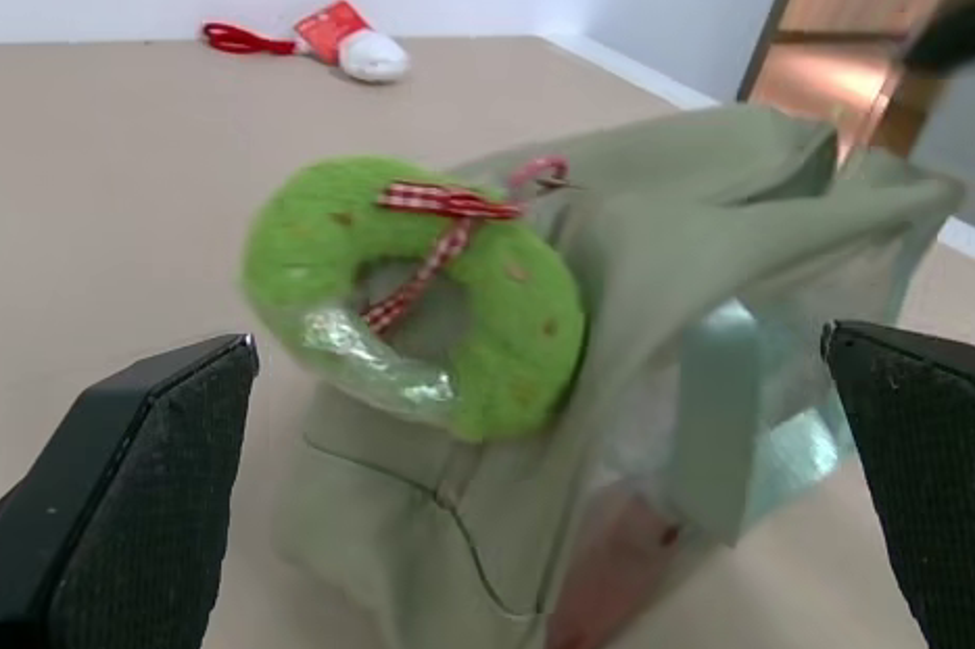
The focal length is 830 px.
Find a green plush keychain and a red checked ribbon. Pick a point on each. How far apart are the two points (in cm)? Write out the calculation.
Green plush keychain: pixel (351, 213), depth ≈ 18.8 cm
Red checked ribbon: pixel (408, 197), depth ≈ 18.8 cm
Difference across the image ≈ 1.3 cm
Depth difference = 18.8 − 18.8 = 0.0 cm
Straight-line distance = √(difference across the image² + depth difference²) = √(1.3² + 0.0²) = 1.3 cm
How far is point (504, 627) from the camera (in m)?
0.209
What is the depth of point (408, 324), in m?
0.200
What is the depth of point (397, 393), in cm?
19.3
